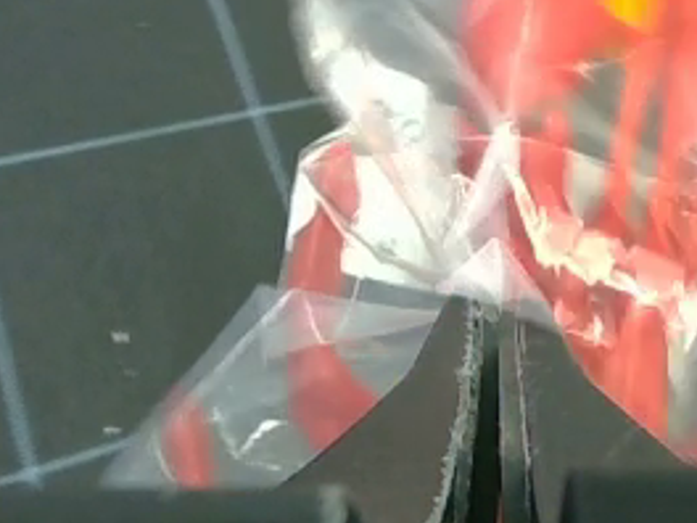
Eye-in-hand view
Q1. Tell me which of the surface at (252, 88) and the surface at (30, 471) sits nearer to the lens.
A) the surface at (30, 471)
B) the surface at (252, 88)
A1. A

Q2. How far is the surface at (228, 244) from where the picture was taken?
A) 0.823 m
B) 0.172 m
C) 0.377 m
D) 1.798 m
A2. C

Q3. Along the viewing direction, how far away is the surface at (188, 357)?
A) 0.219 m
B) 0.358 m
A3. B

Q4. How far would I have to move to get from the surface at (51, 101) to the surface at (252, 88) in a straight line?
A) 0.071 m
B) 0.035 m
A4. A

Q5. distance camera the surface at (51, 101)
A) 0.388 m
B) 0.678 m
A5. A

